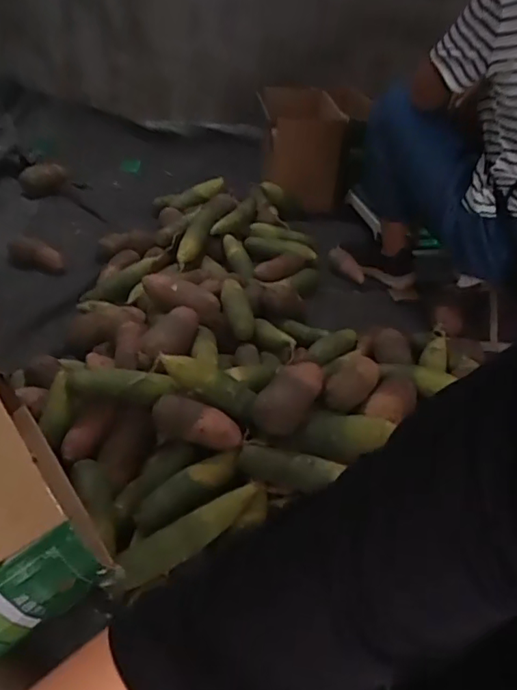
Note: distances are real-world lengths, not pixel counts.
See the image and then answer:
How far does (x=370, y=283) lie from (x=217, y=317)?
1.795 feet

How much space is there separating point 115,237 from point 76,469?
0.839 metres

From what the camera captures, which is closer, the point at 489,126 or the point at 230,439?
the point at 230,439

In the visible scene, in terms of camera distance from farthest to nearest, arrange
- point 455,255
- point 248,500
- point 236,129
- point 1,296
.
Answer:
point 236,129 → point 1,296 → point 455,255 → point 248,500

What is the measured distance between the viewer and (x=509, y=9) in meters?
0.885

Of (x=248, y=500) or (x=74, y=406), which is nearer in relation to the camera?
(x=248, y=500)

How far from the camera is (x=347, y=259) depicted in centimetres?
147.7

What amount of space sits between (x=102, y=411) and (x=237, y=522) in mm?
282

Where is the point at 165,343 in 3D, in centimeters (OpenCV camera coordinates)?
(-15.9, -0.2, 92.1)

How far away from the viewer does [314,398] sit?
0.849 metres

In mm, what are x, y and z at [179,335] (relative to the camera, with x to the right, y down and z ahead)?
(-137, -16, 931)

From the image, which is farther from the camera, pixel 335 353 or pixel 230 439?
pixel 335 353

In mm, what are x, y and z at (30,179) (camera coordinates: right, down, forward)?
(-745, -541, 1749)

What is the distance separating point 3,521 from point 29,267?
95.7cm

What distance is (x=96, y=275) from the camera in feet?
4.594

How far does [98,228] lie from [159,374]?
952 millimetres

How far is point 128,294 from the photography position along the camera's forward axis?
128.4 cm

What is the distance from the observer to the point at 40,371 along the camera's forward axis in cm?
103.9

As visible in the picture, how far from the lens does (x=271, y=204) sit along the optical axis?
5.446 ft

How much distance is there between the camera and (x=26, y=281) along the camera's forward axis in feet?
4.607

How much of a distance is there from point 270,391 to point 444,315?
71.1cm

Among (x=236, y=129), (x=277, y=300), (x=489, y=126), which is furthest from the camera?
(x=236, y=129)

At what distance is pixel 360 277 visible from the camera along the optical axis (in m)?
1.463
